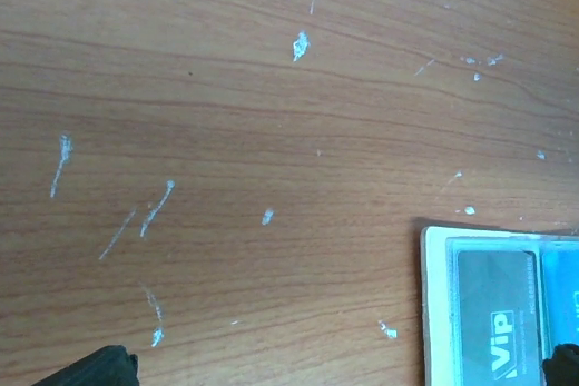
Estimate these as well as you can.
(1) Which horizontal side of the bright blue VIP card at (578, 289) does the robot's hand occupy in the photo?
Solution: left
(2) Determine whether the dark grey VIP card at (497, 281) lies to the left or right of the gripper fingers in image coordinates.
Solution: right
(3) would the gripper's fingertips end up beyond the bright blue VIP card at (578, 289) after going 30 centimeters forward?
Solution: yep
